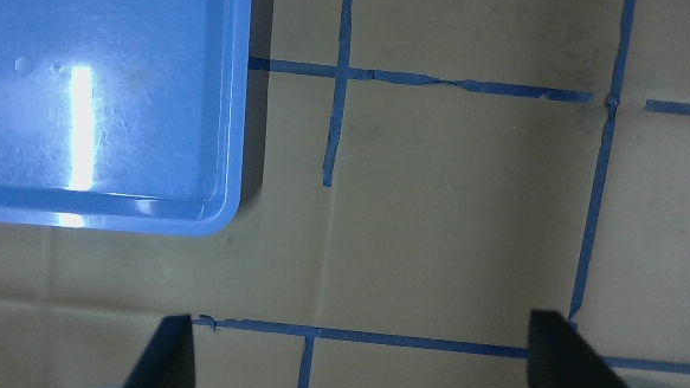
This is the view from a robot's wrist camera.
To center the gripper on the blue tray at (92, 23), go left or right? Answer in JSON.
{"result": "left"}
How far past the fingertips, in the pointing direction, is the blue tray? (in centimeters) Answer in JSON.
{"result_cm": 32.1}
